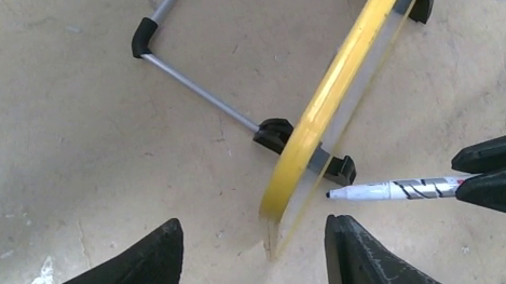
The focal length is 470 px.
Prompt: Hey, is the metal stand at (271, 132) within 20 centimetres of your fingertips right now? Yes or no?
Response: yes

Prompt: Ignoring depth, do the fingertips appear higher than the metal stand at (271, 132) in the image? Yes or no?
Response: no

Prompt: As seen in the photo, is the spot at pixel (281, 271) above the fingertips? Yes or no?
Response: no

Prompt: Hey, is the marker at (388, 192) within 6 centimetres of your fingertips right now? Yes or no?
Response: no

